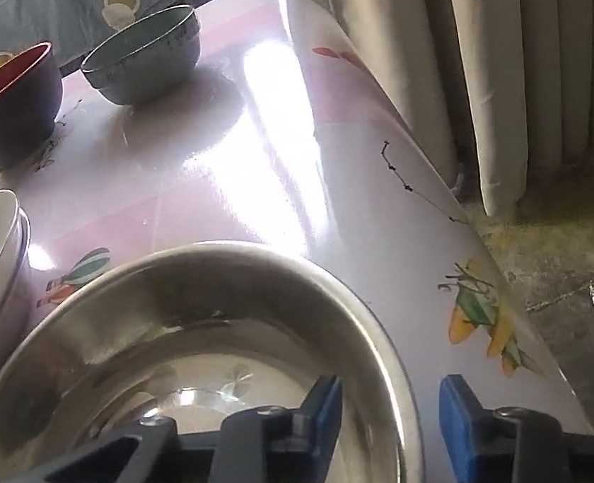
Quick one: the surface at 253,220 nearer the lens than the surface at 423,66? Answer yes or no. Yes.
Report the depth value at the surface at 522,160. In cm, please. About 81.9cm.
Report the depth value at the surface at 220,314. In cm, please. About 19.4cm.
